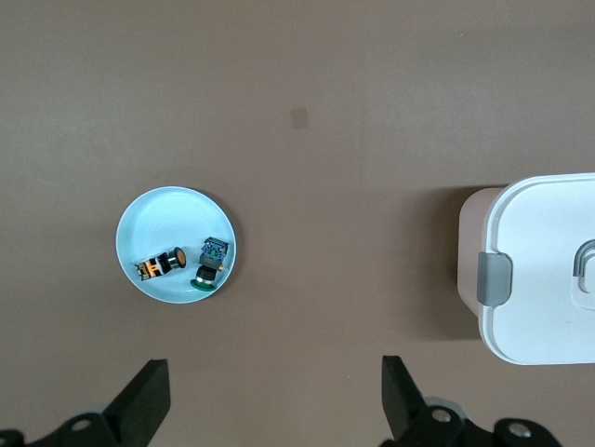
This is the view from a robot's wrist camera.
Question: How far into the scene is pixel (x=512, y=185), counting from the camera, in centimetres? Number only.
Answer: 41.1

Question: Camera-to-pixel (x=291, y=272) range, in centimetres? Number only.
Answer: 58.0

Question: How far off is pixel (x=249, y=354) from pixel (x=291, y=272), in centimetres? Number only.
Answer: 16.0

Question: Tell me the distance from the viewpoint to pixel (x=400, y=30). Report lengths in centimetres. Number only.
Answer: 51.6

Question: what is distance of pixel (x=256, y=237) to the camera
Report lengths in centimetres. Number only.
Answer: 57.0

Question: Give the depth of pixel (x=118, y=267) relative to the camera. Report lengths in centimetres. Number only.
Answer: 57.9

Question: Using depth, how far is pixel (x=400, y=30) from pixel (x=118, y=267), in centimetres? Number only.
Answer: 56.4

